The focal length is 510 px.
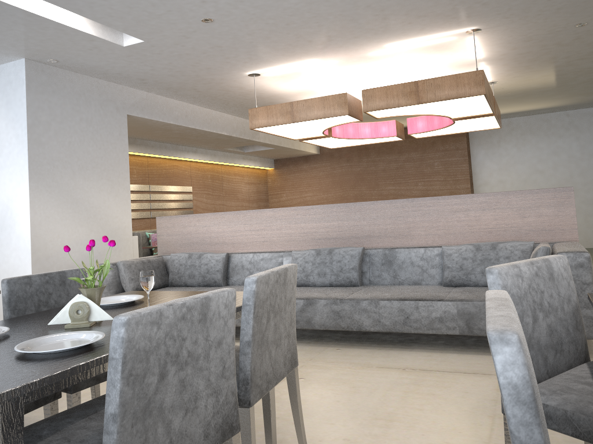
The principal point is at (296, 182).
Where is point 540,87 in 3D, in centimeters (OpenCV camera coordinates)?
(344, -133, 723)

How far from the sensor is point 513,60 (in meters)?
5.76

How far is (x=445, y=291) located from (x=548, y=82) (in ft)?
15.3

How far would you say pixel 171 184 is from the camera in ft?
27.3

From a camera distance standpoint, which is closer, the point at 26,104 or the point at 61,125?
the point at 26,104

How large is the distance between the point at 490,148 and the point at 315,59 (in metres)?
5.87

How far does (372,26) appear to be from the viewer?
439 centimetres

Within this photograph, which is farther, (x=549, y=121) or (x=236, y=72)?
(x=549, y=121)

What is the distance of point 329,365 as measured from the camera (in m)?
3.14

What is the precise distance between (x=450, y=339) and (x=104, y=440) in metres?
3.01

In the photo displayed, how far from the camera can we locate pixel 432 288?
144 inches

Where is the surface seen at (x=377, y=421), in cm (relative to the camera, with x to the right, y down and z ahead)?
(36, 106, 226)

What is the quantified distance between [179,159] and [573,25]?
598 centimetres

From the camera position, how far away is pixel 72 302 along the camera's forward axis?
1606 mm

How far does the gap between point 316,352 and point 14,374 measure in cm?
256

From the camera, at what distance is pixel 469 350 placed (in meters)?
3.28

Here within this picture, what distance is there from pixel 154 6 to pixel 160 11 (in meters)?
0.09

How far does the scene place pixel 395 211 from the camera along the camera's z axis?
13.7ft

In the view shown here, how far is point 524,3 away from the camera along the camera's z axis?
13.4 ft

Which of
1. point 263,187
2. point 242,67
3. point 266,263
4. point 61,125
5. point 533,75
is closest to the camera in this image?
point 266,263

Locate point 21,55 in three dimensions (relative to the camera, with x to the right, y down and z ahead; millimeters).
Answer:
(-2428, -1120, 4523)

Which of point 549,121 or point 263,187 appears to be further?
point 263,187

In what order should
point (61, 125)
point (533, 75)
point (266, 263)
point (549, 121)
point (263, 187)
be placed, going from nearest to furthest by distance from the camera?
point (266, 263), point (61, 125), point (533, 75), point (549, 121), point (263, 187)
